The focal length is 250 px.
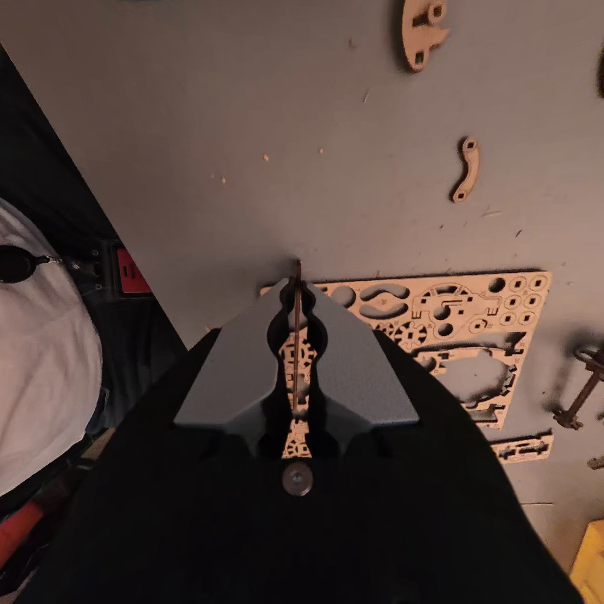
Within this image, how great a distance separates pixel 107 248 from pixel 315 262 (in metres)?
0.250

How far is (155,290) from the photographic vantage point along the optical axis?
163 millimetres

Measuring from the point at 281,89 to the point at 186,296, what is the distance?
4.99 inches

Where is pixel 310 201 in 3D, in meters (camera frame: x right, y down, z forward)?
(0.005, -0.057, 0.143)

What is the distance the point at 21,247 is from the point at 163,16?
22.9cm

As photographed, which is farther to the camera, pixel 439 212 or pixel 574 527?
pixel 574 527

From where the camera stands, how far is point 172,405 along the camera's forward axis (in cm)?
6.8

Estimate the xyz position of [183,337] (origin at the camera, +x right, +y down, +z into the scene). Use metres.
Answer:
(-0.083, 0.025, 0.178)

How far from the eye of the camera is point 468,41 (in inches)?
4.54

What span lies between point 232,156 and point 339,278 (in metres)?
0.091

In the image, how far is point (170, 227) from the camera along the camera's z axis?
14.8 centimetres

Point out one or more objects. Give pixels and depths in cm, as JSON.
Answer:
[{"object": "punched wooden sheet", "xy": [457, 330], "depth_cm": 17.4}, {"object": "rounded plate", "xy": [421, 32], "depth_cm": 11.0}, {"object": "curved link", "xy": [474, 167], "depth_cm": 13.4}]

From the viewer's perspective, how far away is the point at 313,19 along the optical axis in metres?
0.112

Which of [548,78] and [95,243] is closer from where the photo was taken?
[548,78]

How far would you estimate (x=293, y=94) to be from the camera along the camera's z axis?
0.123m

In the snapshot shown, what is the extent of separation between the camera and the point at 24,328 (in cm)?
22.1

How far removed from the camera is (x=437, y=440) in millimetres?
60
